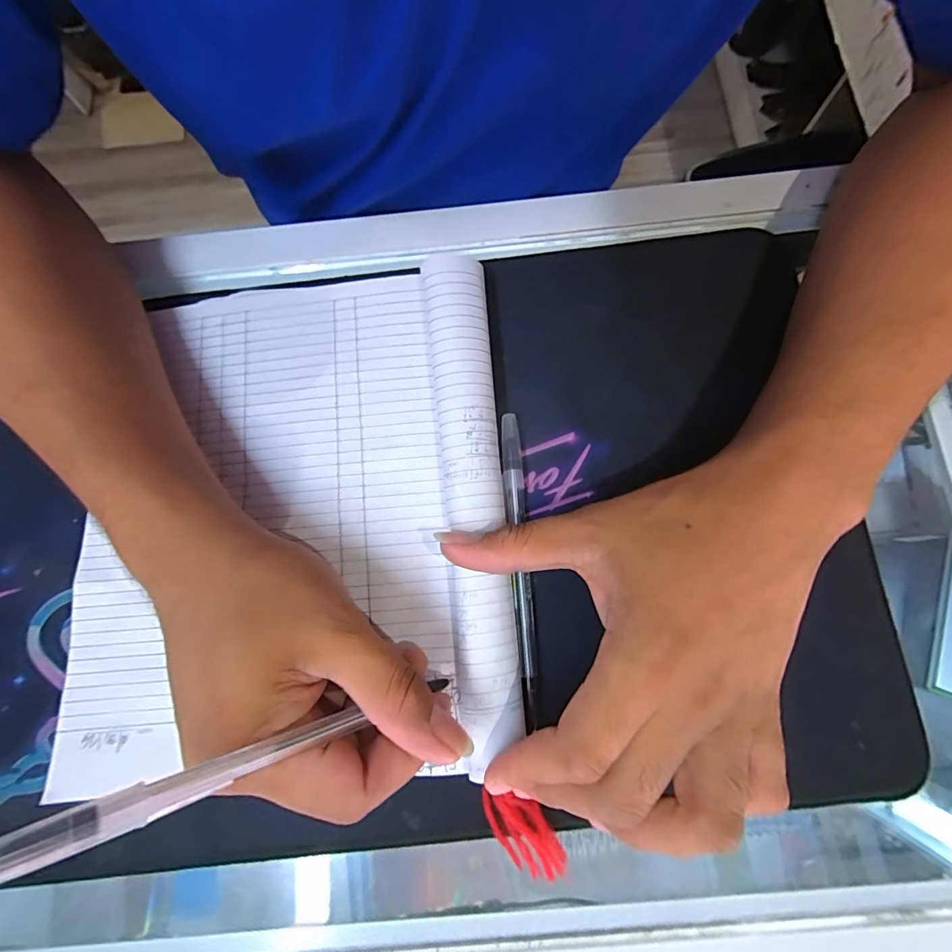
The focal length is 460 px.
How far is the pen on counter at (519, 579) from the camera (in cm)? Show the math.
Edges: (507, 413), (533, 729)
Physical size ≈ 15.8 cm
Size in the image = √((533 - 507)² + (729 - 413)²) = 317 px
Depth = focal length · physical size / size in the image = 460 · 15.8 / 317 = 22.9 cm
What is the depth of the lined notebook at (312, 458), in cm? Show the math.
Edges: (427, 257), (423, 777)
Physical size ≈ 26.0 cm
Size in the image = √((427 - 423)² + (777 - 257)²) = 520 px
Depth = focal length · physical size / size in the image = 460 · 26.0 / 520 = 23.0 cm
